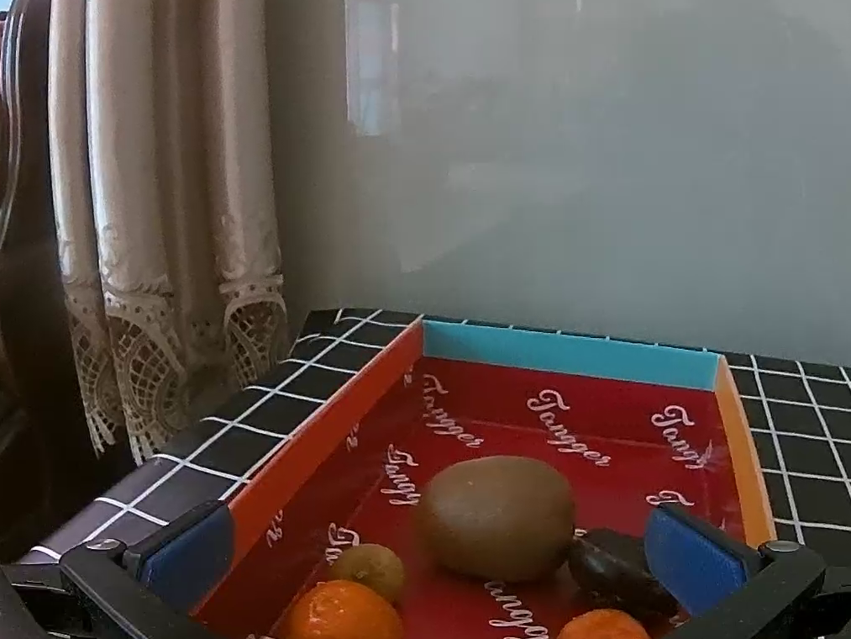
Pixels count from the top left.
Suppose the camera faces due south. Is the orange at x=342, y=630 on the east or west side of the dark wrinkled fruit at x=608, y=562?
Answer: east
Trimming the image from the bottom edge upward, which of the brown fruit at x=496, y=516 or the orange at x=342, y=630 stays visible longer?
Answer: the brown fruit
Reading the picture like a line of English text, which of the orange at x=342, y=630 or the dark wrinkled fruit at x=608, y=562 would you reach first?
Answer: the orange
